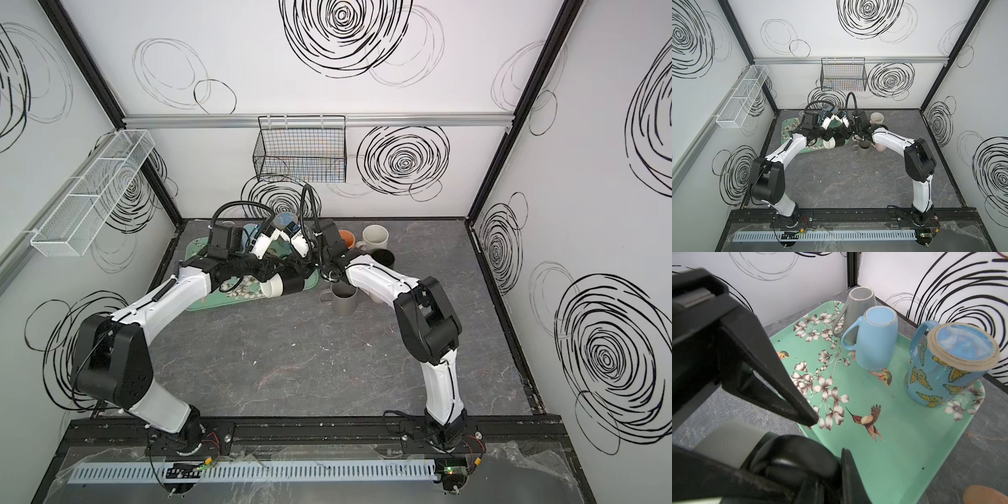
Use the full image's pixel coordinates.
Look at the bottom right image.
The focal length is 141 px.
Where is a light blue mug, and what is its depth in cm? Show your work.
Pixel: (874, 345)
Opposite edges: (855, 359), (898, 318)
Size in the image = sqrt((898 - 855)^2 + (359 - 318)^2) = 59 px
Physical size: about 11.4 cm
Depth = focal length * physical size / size in the image = 141 * 11.4 / 59 = 27.2 cm
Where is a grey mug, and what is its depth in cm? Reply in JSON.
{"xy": [859, 306], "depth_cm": 29.8}
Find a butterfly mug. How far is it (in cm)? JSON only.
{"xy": [940, 374], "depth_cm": 19.7}
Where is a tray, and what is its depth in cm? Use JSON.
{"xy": [907, 448], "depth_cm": 23.3}
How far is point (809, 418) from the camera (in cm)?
9.6
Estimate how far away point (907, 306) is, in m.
0.423
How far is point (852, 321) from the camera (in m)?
0.322
